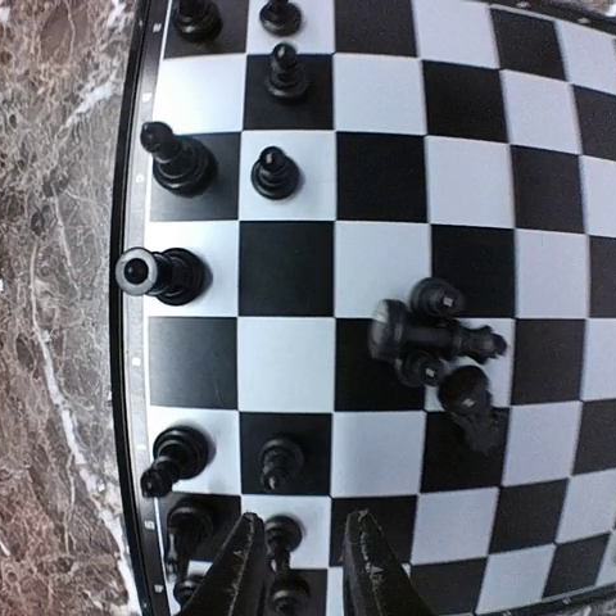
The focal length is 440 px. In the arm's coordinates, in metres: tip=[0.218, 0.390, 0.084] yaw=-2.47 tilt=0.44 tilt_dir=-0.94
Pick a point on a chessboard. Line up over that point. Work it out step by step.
Chessboard: pixel (462, 141)
Spot straight below the gripper: (303, 465)
Gap right in the picture: about 0.057 m
Gap up in the picture: about 0.110 m
Picture right, in the arm's axes = (cos(yaw), sin(yaw)) = (cos(-2.47), sin(-2.47)) = (-0.783, -0.622)
Picture up, in the arm's axes = (-sin(yaw), cos(yaw)) = (0.622, -0.783)
Move = gap right * picture right + gap up * picture up = 0.057 * (-0.783, -0.622) + 0.110 * (0.622, -0.783) = (0.024, -0.122) m
Target = tip + move = (0.218, 0.390) + (0.024, -0.122) = (0.242, 0.268) m
Length of the move = sqrt(0.024^2 + (-0.122)^2) = 0.124 m
Lined up already (within 0.02 m)? 0.124 >= 0.02, so no
